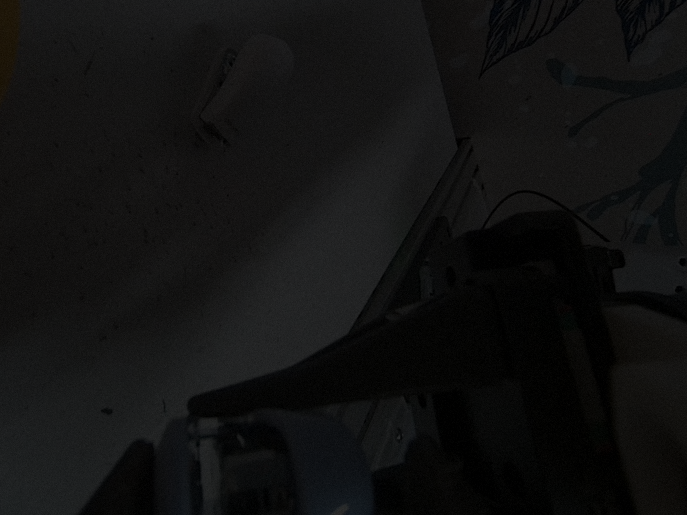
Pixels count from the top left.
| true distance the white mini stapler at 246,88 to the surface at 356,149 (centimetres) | 17.6 |
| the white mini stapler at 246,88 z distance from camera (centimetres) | 21.4 |
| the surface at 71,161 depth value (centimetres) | 16.5 |
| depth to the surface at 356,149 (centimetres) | 38.2 |
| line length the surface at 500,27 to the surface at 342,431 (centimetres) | 62.9 |
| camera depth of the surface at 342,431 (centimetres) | 9.5 |
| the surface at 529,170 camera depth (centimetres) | 68.7 |
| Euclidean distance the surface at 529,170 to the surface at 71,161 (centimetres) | 63.7 |
